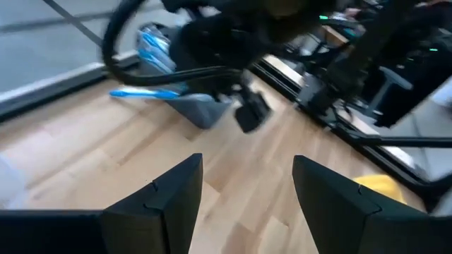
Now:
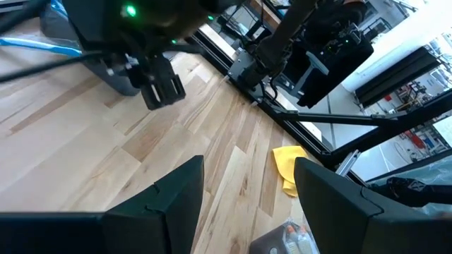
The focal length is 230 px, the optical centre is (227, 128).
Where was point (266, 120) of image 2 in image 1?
[342, 146]
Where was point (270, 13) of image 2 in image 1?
[335, 33]
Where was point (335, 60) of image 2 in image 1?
[421, 72]
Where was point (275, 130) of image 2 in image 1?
[354, 158]
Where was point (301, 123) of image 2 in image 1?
[385, 148]
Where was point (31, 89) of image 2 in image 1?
[132, 128]
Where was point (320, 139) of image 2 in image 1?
[411, 166]
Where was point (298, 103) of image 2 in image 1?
[375, 124]
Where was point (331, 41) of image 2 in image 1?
[411, 52]
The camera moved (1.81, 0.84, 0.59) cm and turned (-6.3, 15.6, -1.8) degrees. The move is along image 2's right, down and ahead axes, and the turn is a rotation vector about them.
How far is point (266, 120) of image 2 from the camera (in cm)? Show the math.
Same point in image 1: (342, 146)
Lens distortion: small
With the camera's turn undone = (342, 146) rotated by (6.3, -15.6, 1.8) degrees = (271, 122)
Disparity in x = 271 − 266 = 5 px, too small to triangulate
Estimated depth ≈ 66.7 cm
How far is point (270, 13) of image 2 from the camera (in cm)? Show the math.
Same point in image 1: (335, 33)
Lens distortion: small
With the camera's turn undone = (335, 33) rotated by (6.3, -15.6, 1.8) degrees = (272, 14)
Disparity in x = 272 − 270 = 2 px, too small to triangulate
Estimated depth ≈ 148.4 cm
